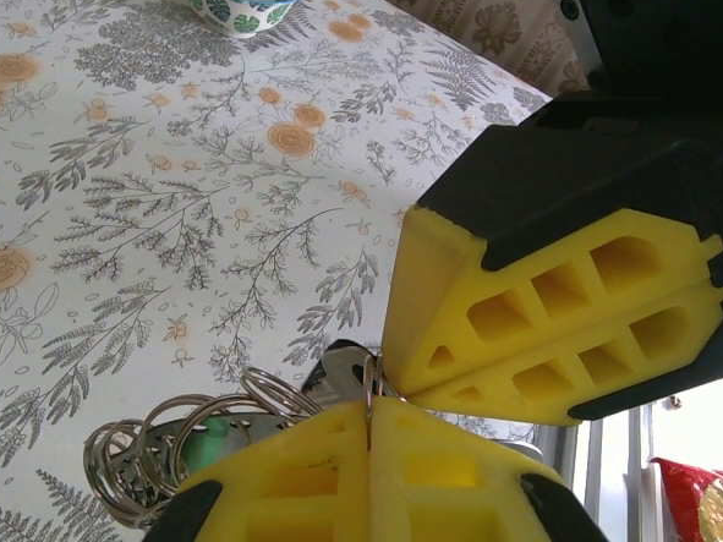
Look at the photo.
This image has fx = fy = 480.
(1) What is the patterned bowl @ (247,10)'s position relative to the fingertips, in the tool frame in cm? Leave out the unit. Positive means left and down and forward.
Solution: (10.1, -7.9, 38.6)
